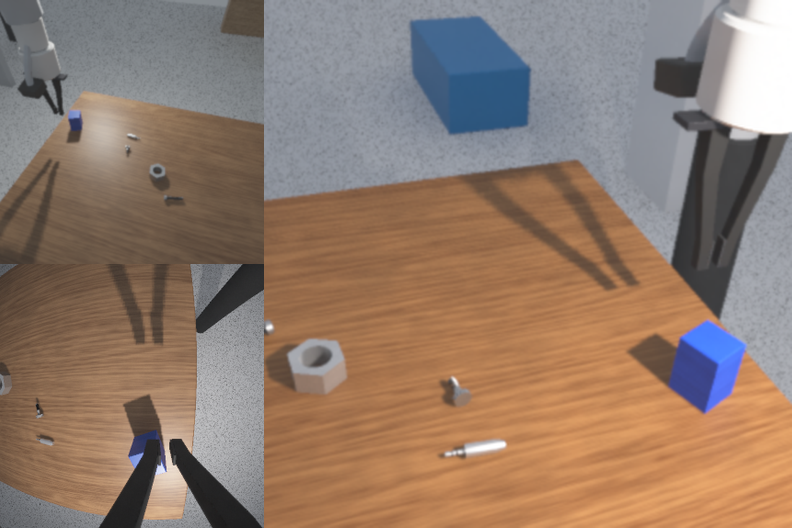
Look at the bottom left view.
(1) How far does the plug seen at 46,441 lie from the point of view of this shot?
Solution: 0.237 metres
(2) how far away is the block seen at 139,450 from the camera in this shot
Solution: 0.170 metres
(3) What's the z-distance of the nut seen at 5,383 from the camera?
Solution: 0.226 metres
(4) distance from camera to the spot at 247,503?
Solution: 0.969 metres
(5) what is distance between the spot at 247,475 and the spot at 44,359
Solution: 1.511 metres
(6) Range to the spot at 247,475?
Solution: 0.925 metres
